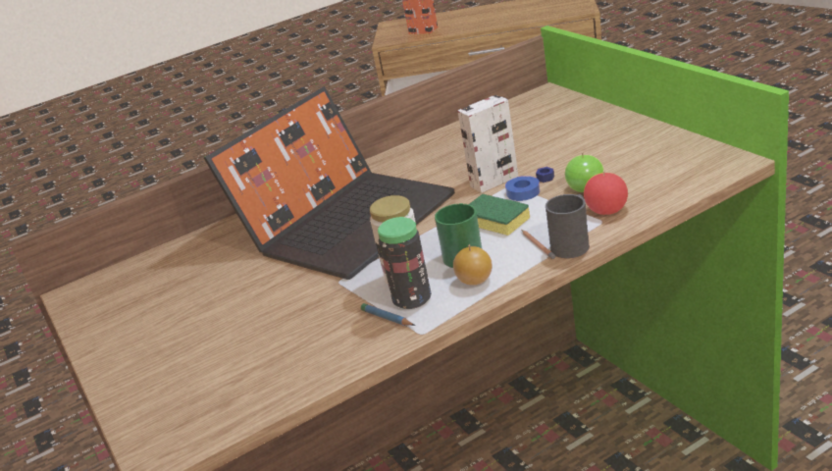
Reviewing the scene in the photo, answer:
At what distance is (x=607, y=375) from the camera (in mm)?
2418

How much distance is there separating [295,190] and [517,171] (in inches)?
17.23

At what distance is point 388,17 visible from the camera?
222.44 inches

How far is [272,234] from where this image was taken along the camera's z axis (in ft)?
5.60

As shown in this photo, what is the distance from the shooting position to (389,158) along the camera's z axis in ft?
6.47

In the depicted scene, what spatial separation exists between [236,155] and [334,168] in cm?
22.4

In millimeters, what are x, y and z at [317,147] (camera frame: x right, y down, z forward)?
(-198, -176, 1812)

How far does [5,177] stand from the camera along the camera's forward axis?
14.640 ft

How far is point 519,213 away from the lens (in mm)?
1606

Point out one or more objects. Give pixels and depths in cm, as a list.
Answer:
- laptop (311, 188): 178.6 cm
- nut (545, 174): 174.2 cm

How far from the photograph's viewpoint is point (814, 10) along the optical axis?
14.588 feet

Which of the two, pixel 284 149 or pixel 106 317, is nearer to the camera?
pixel 106 317

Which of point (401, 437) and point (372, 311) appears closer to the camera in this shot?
point (372, 311)

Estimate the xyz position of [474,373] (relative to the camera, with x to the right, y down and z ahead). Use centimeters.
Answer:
(15.6, 36.8, 241.2)

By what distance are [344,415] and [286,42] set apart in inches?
148.49

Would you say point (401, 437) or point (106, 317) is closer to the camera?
point (106, 317)

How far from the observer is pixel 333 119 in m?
1.85

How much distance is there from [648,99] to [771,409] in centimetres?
72.3
